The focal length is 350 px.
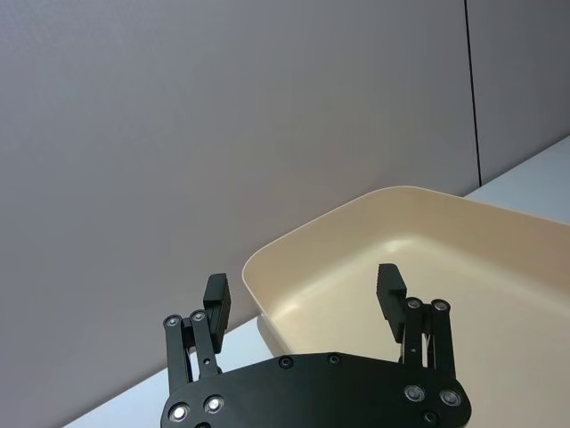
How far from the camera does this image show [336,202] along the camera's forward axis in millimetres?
440

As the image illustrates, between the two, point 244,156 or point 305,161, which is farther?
point 305,161

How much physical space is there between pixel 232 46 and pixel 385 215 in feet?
0.899

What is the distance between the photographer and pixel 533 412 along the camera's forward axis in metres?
0.244

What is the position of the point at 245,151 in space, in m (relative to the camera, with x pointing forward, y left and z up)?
(0.367, 0.043, 0.060)

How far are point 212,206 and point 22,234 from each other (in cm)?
16.4

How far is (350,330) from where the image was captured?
1.165 ft

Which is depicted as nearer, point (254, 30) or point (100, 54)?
point (100, 54)

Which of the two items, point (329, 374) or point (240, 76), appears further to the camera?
point (240, 76)

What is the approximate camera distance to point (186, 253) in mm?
366

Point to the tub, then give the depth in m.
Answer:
(356, 213), 0.445 m

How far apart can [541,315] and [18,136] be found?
467 millimetres

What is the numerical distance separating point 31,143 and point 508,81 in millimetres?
606

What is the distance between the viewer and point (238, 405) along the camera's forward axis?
0.109 m

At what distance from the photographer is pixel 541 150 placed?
607mm

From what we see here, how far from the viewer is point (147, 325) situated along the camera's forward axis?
0.364 m

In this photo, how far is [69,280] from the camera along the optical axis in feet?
1.043

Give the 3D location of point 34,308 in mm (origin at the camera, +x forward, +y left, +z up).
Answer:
(309, 224, -89)
